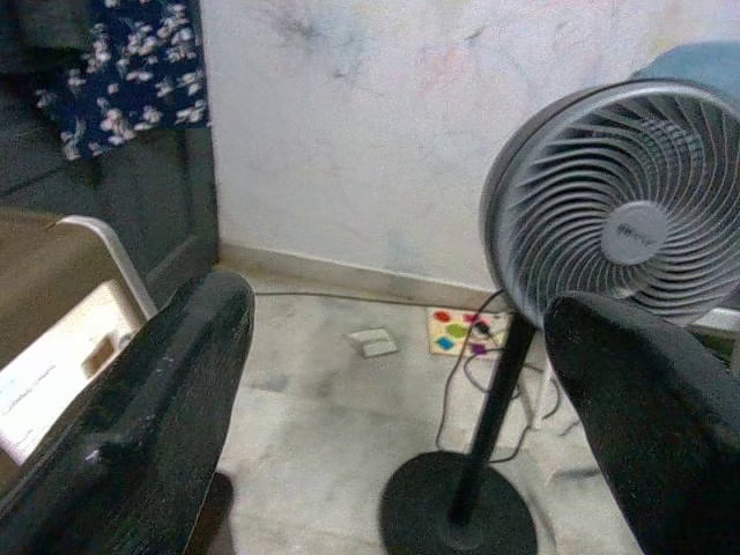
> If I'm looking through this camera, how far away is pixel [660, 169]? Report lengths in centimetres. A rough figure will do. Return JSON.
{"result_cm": 43}
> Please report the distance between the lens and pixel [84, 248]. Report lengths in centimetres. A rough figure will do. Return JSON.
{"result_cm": 29}
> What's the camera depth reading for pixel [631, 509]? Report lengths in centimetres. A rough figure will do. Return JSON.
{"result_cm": 7}
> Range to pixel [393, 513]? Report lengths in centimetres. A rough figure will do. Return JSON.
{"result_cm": 87}
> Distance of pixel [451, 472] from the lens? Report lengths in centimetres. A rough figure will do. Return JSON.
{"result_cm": 94}
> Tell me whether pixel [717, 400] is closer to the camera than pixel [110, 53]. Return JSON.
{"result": true}
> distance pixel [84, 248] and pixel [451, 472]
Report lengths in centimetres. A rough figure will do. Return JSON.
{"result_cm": 84}
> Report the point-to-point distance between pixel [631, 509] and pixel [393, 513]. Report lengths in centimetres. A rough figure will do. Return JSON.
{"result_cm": 89}
